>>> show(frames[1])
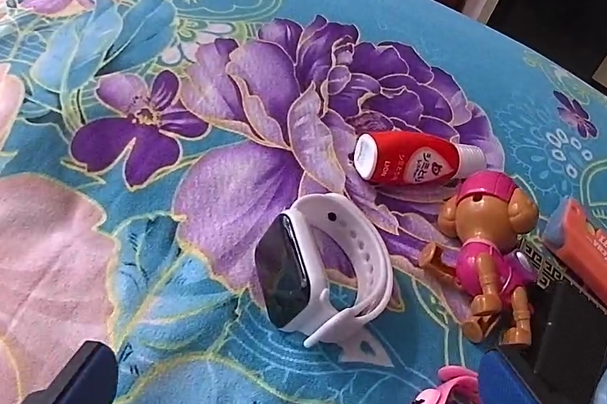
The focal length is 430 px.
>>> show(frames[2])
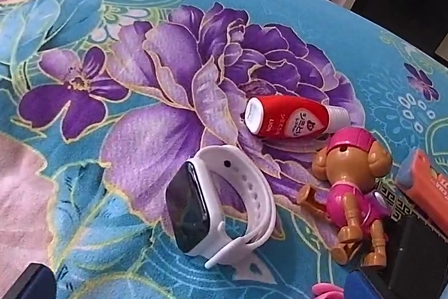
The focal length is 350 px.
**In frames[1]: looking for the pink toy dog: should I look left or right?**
Right

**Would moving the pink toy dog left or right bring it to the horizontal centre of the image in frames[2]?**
Left

